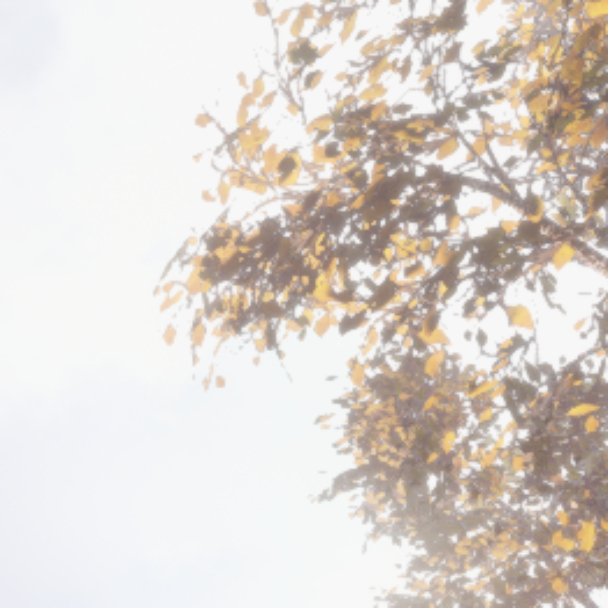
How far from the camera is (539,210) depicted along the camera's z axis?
31.5m

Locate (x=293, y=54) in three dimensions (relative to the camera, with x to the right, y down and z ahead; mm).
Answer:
(-719, -7969, 27013)

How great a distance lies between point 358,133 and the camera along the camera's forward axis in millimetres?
25879

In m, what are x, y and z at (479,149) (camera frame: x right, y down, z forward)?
(5.90, -5.21, 30.48)

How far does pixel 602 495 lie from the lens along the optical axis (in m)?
27.7

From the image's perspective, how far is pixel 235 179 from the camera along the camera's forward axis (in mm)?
28196

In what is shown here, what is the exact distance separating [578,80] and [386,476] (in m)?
33.3

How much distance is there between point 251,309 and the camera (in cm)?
2818

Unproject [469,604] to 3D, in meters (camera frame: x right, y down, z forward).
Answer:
(9.50, 17.91, 44.20)

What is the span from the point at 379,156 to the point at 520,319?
822cm

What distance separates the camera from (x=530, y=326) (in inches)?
1183

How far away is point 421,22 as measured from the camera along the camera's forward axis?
24413mm

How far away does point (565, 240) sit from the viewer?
29372mm

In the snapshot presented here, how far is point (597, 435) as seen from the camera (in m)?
49.3
